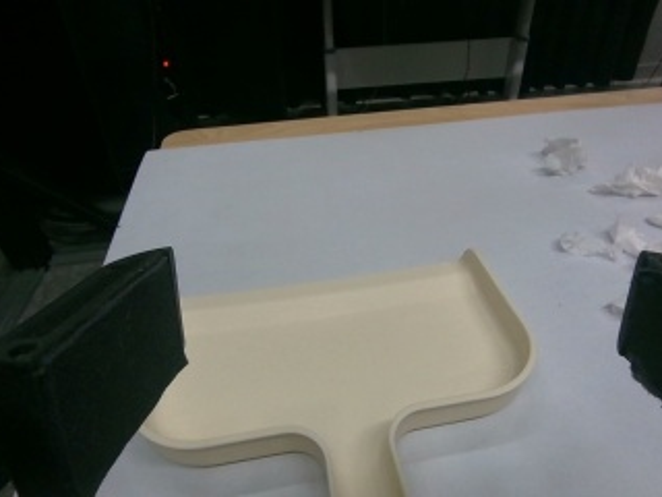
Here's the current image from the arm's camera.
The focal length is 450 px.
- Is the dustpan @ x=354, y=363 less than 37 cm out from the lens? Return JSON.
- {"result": true}
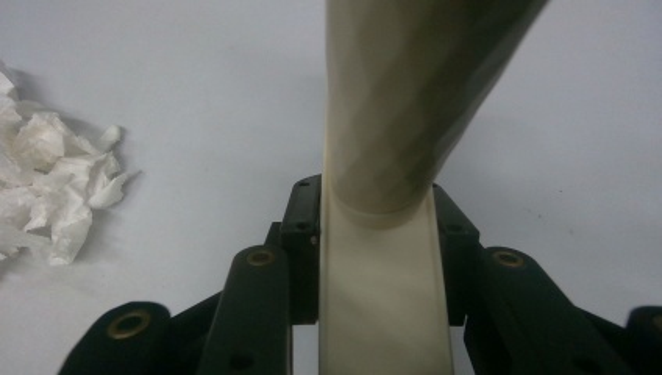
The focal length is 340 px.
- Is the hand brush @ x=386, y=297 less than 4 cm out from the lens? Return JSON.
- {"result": false}
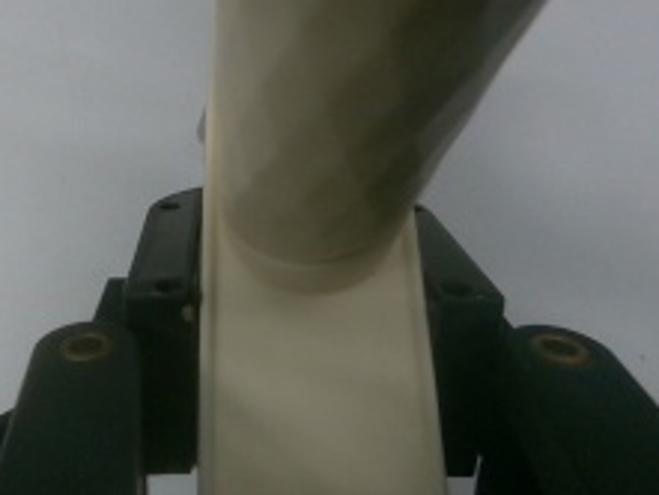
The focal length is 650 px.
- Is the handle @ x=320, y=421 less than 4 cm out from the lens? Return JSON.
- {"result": false}
